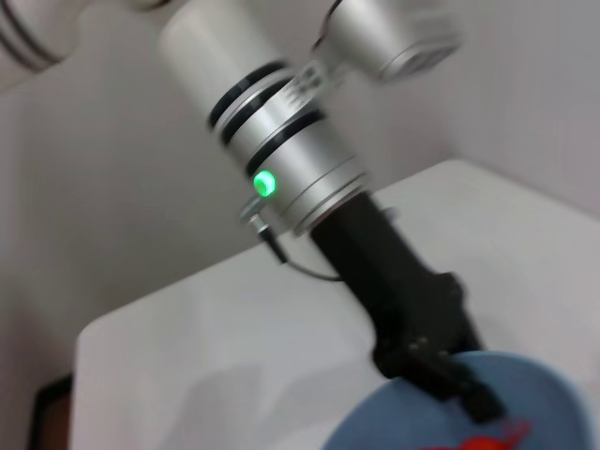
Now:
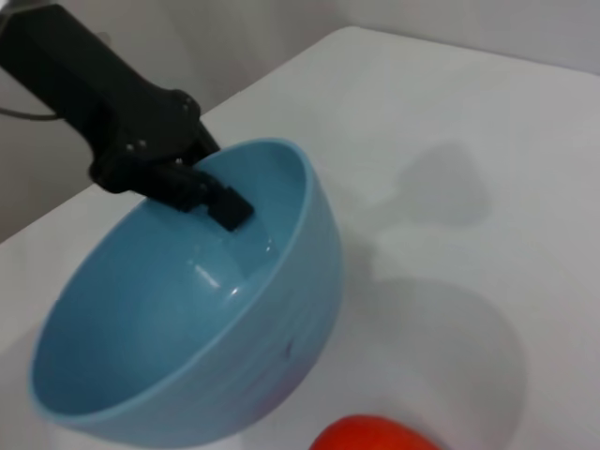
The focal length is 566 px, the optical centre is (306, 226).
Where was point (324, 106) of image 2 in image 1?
[440, 231]
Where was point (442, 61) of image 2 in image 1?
[550, 212]
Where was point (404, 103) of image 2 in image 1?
[515, 245]
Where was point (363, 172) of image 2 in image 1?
[476, 302]
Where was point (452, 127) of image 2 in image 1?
[559, 278]
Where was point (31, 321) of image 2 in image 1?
[178, 374]
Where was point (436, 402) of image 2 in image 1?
out of view
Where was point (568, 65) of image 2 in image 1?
out of view
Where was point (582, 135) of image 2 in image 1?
out of view
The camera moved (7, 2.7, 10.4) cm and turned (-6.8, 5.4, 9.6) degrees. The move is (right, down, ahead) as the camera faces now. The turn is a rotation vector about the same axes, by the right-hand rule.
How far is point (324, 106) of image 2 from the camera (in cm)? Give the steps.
In image 1: (440, 231)
Lens distortion: small
With the camera's turn undone = (440, 231) rotated by (6.8, -5.4, -9.6) degrees = (379, 146)
Shift in x = 379 - 324 = 55 px
Pixels from centre = 379 - 306 = 73 px
Depth = (focal length * move right - pixels from centre * move ahead) / shift = (566 * 7 - 73 * 10.4) / 55 = (3962 - 759.2) / 55 = 3202.8 / 55 = 58.2 cm
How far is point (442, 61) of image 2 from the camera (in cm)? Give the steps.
In image 1: (550, 212)
Lens distortion: small
With the camera's turn undone = (550, 212) rotated by (6.8, -5.4, -9.6) degrees = (481, 111)
Shift in y = 111 - 61 = 50 px
Pixels from centre = 111 - 226 = -115 px
Depth = (focal length * move down - pixels from centre * move ahead) / shift = (566 * 2.7 - (-115) * 10.4) / 50 = (1528.2 - (-1196)) / 50 = 2724.2 / 50 = 54.5 cm
